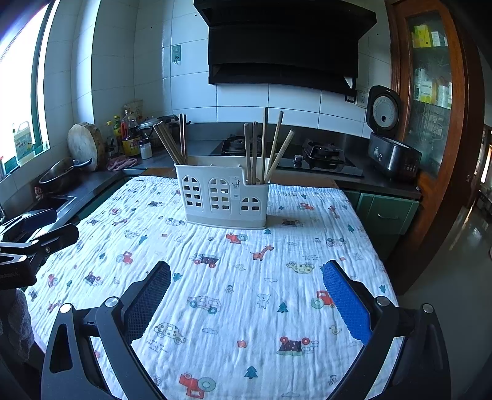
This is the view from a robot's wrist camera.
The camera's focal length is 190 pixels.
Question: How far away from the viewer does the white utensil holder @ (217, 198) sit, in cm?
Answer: I'd say 39 cm.

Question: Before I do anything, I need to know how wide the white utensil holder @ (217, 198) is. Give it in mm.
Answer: Around 187 mm, I'd say.

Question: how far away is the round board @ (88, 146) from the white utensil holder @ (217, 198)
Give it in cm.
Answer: My estimate is 89 cm.

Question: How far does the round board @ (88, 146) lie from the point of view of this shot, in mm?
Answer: Depth: 698 mm.

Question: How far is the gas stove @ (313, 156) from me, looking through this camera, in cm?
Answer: 89 cm from the camera.

